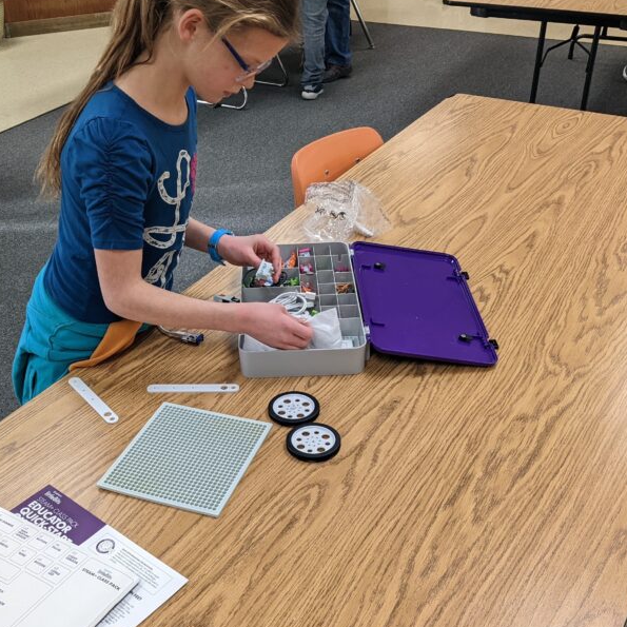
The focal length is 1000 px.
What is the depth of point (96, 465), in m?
1.457
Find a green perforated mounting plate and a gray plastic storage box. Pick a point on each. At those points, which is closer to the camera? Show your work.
Green perforated mounting plate: at (187, 459), depth: about 146.1 cm
Gray plastic storage box: at (374, 309), depth: about 171.1 cm
Depths: 146.1 < 171.1
Answer: green perforated mounting plate
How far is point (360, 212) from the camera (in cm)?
206.9
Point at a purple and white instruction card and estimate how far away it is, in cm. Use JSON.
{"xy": [113, 556], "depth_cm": 131.9}
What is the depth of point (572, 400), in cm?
157.0
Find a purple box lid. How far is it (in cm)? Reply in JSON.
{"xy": [418, 306], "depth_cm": 173.6}
